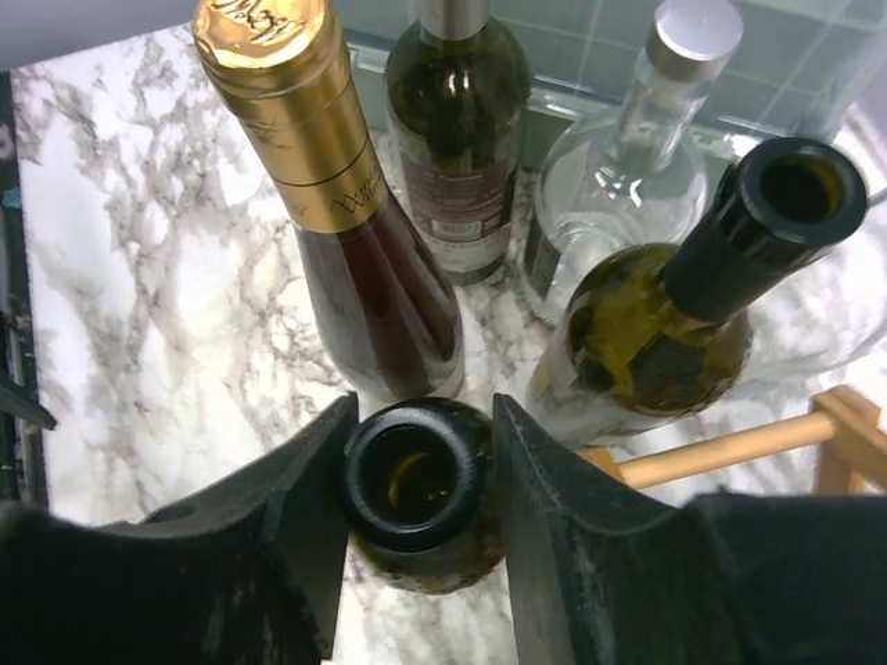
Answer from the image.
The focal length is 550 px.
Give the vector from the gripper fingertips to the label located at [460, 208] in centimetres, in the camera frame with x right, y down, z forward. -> 1.3, -9.3, 16.3
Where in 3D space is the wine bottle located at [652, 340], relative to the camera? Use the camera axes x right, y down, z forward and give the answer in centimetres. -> 7.3, 0.1, 19.5
